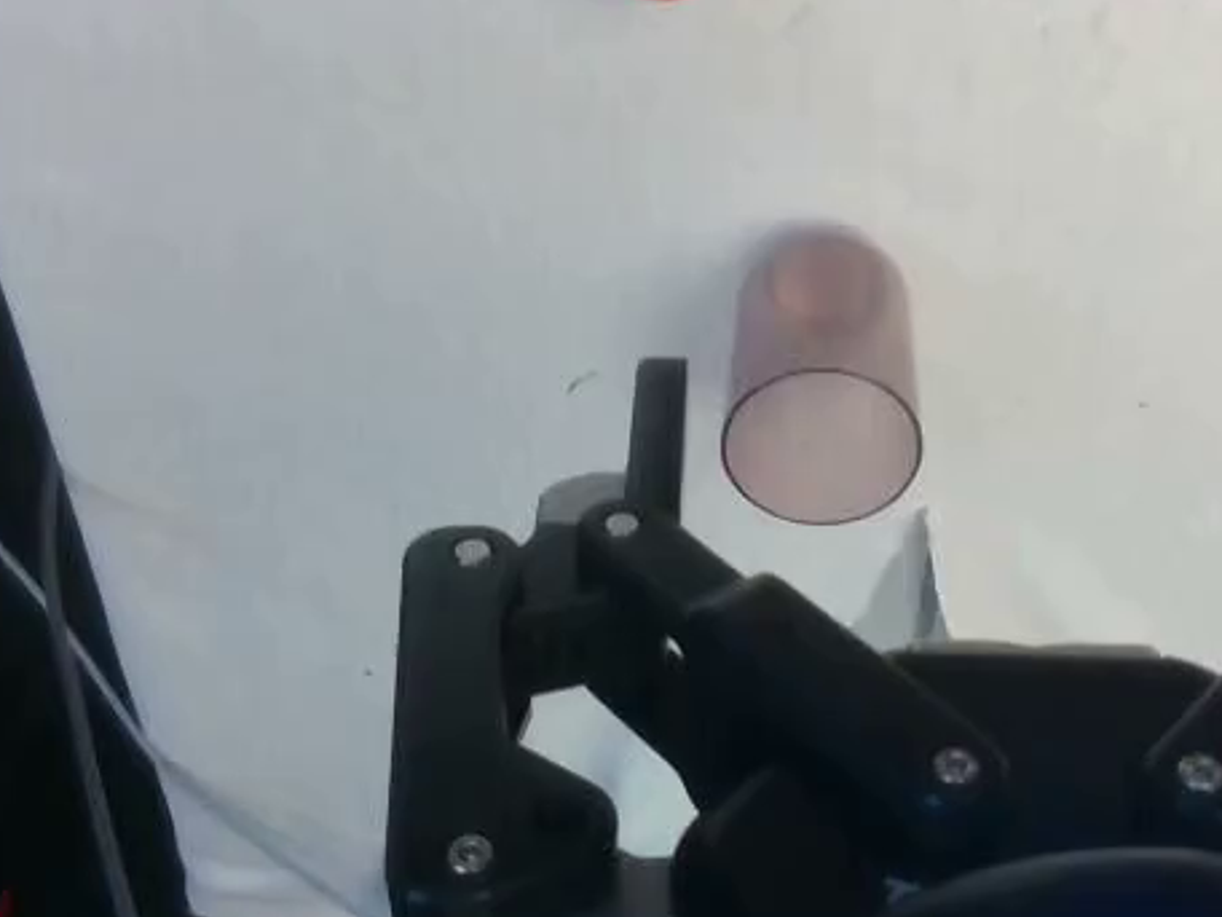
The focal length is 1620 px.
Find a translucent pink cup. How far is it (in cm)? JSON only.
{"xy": [824, 374], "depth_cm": 53.2}
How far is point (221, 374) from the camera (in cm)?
66.5
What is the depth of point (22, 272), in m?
0.633
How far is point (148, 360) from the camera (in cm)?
66.1
